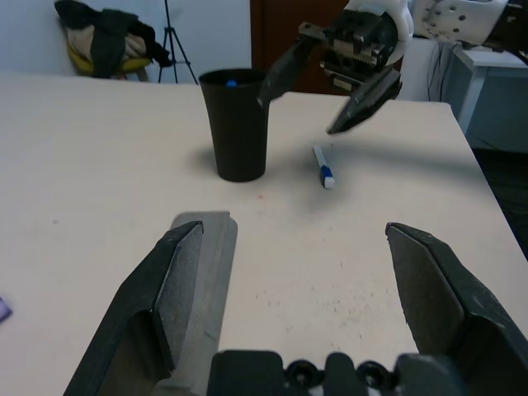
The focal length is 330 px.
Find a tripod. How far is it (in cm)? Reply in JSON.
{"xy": [169, 30], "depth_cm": 213.8}
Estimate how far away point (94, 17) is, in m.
1.457
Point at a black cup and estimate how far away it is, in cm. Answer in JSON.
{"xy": [237, 117], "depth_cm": 33.3}
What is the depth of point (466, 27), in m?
0.309
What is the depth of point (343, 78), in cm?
30.7
